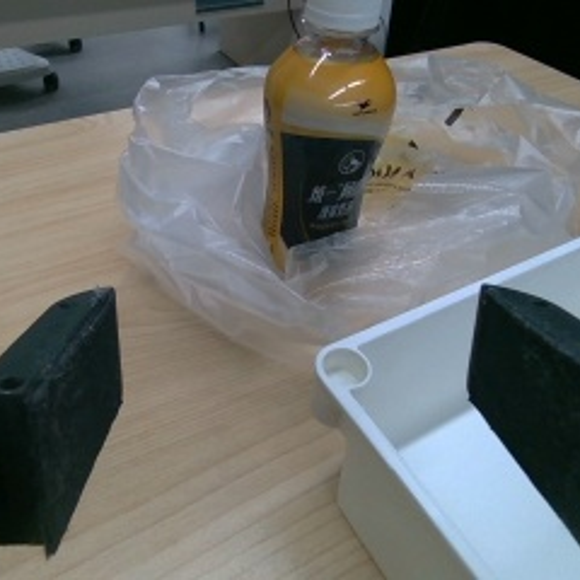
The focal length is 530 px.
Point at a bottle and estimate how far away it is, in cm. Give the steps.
Location: (327, 134)
Endpoints: (269, 146), (380, 146)
Size in the image = 380 - 269 = 111 px
Physical size ≈ 5.0 cm
Distance from the camera = focal length × physical size / size in the image = 530 × 5.0 / 111 = 23.9 cm
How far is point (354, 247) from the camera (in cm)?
21.0
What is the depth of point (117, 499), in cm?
22.2
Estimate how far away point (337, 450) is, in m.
0.242
